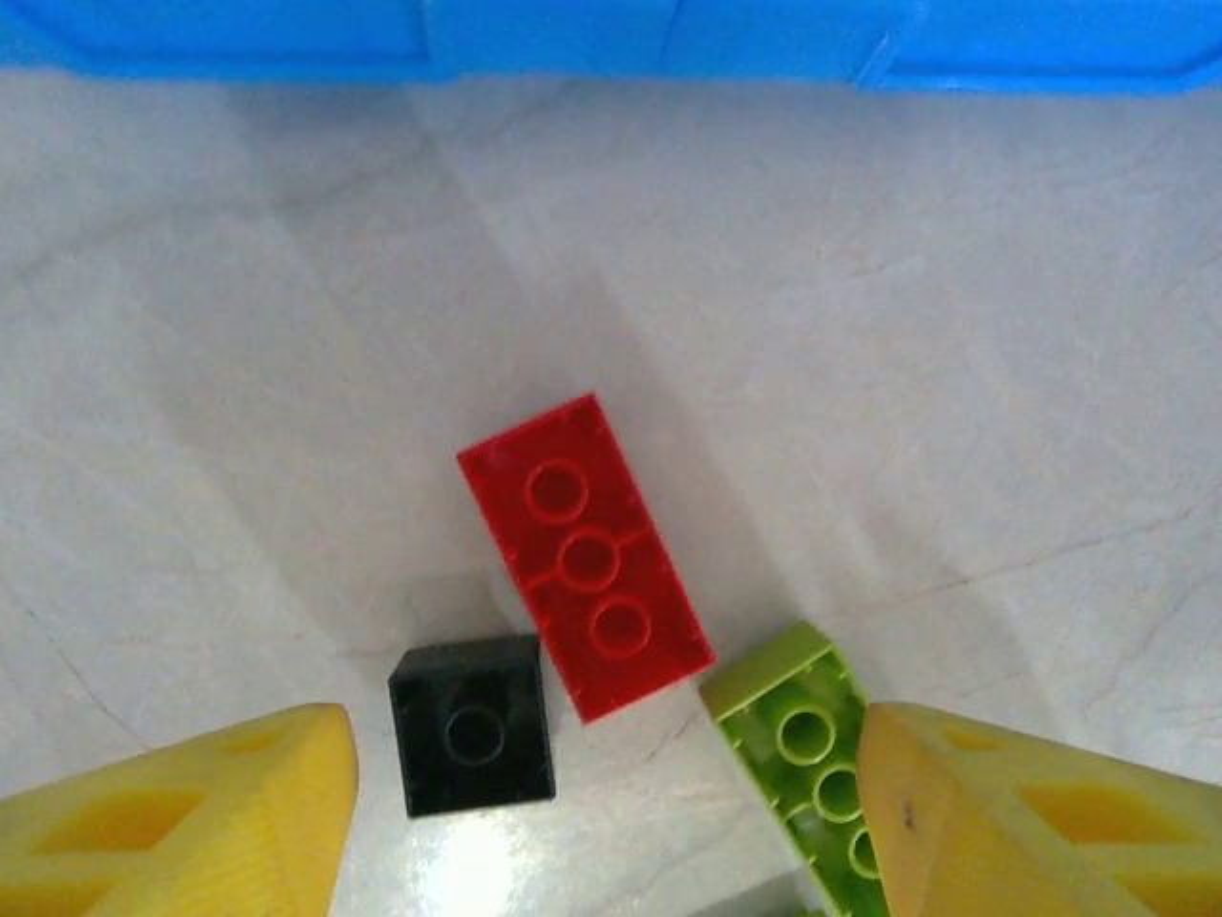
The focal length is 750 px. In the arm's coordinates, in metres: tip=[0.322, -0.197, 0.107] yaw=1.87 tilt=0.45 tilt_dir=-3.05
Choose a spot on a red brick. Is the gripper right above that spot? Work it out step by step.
Red brick: pixel (587, 554)
Spot straight below the gripper: (573, 621)
Gap right in the image ≈ 0.003 m
Gap up in the image ≈ 0.014 m
Image right, in the arm's axes = (cos(yaw), sin(yaw)) = (cos(1.87), sin(1.87)) = (-0.295, 0.956)
Image up, in the arm's axes = (-sin(yaw), cos(yaw)) = (-0.956, -0.295)
Move = gap right × image right + gap up × image up = 0.003 × (-0.295, 0.956) + 0.014 × (-0.956, -0.295) = (-0.014, -0.001) m
New position = tip + move = (0.322, -0.197) + (-0.014, -0.001) = (0.308, -0.198) m
Length of the move = √((-0.014)² + (-0.001)²) = 0.014 m
Lined up (within 0.02 m)? 0.014 < 0.02, so yes
